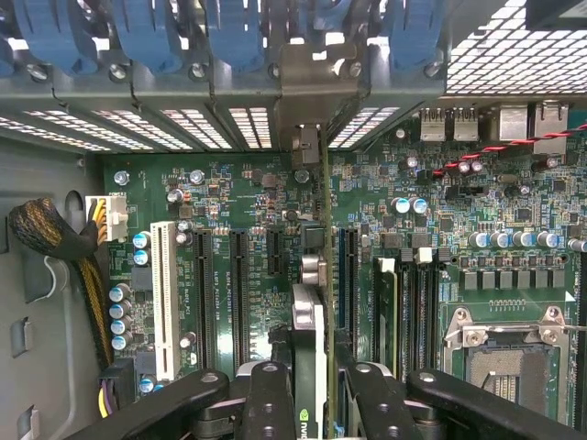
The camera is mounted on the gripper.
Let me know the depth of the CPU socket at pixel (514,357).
Approx. 212 mm
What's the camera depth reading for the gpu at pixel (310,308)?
Approx. 136 mm
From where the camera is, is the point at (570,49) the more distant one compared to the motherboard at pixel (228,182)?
No
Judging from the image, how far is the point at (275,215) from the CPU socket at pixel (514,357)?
Approx. 164 mm
